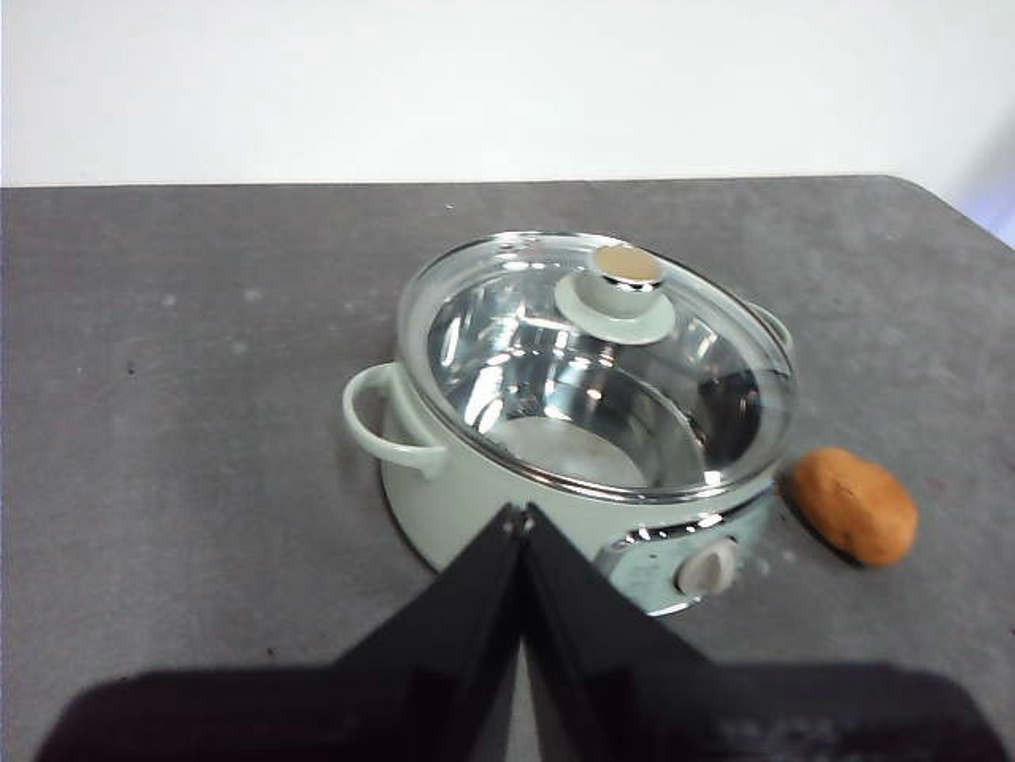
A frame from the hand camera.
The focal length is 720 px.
- Determine the bigger item in real life: the orange-brown oval potato or the lid.
= lid
- Getting the lid to the orange-brown oval potato means moving it which way on screen, right or left?
= right
- Which vertical direction in the frame gets the orange-brown oval potato over to the lid?
= up
